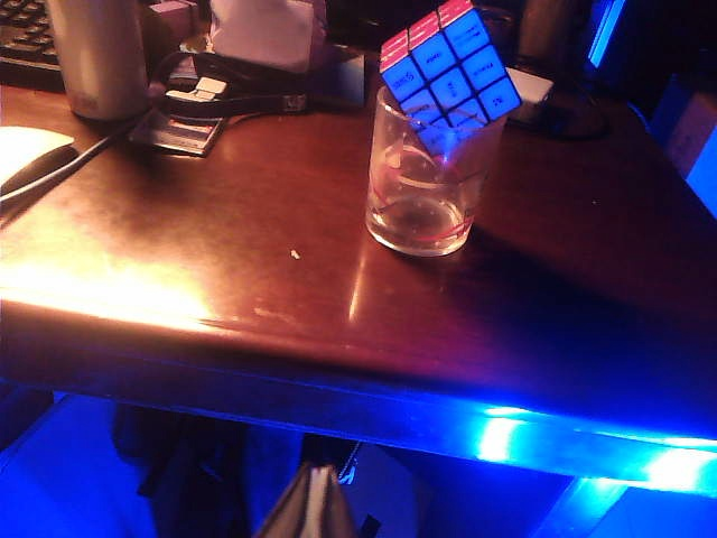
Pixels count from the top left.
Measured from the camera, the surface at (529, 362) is 276 millimetres away.
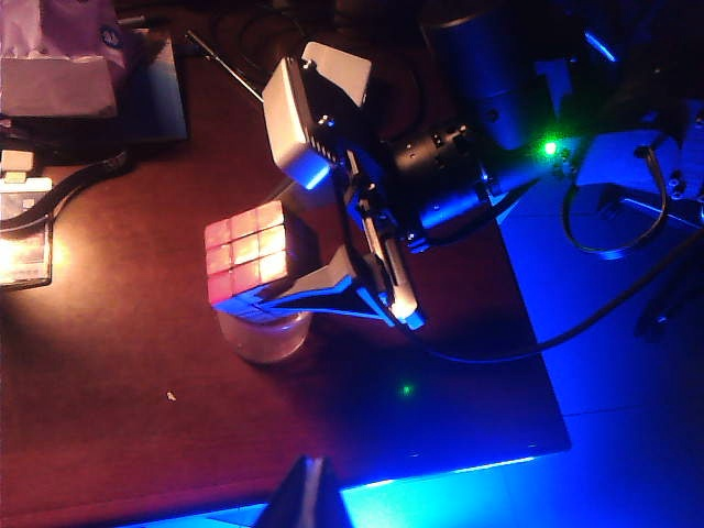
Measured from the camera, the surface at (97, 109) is 475 millimetres away.
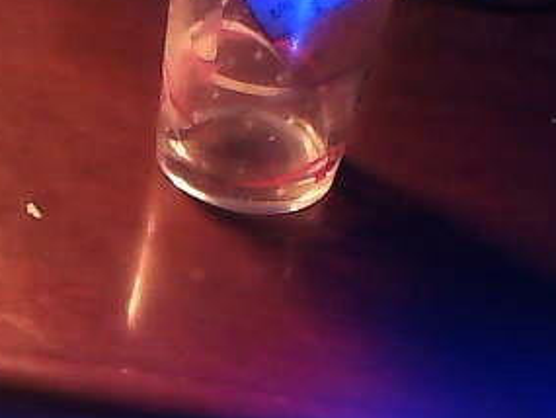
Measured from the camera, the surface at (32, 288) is 284 millimetres away.
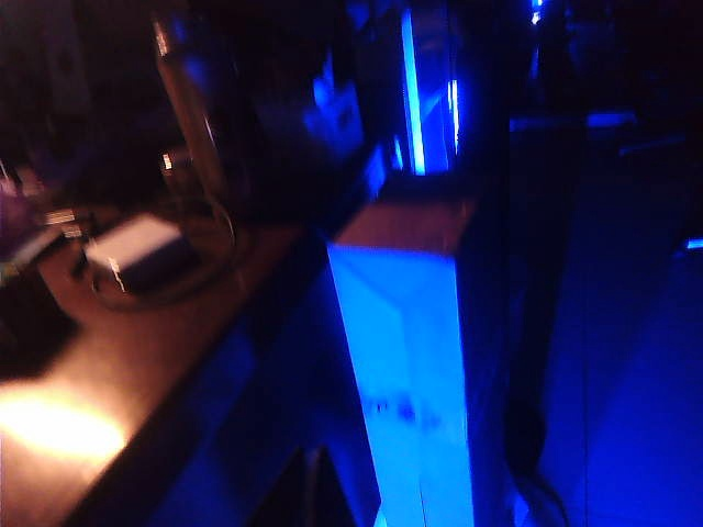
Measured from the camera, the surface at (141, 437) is 338 millimetres away.
